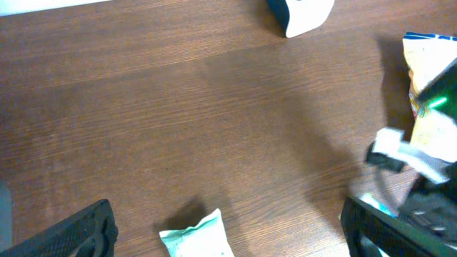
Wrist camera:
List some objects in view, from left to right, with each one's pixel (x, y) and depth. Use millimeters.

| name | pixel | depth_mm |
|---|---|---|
| white plastic packet | [208, 238] | 292 |
| white plastic packet | [426, 56] | 397 |

